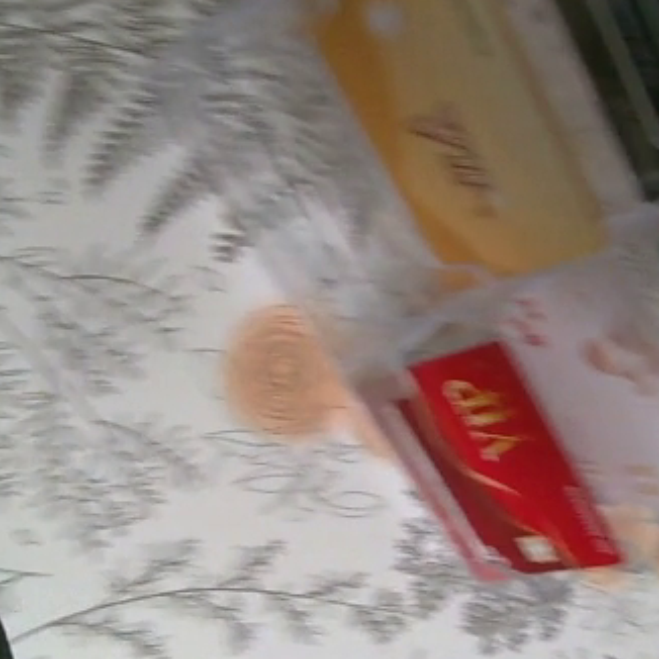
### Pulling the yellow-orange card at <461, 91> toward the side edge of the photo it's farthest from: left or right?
Left.

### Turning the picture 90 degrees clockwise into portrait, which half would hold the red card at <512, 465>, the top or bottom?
Bottom.

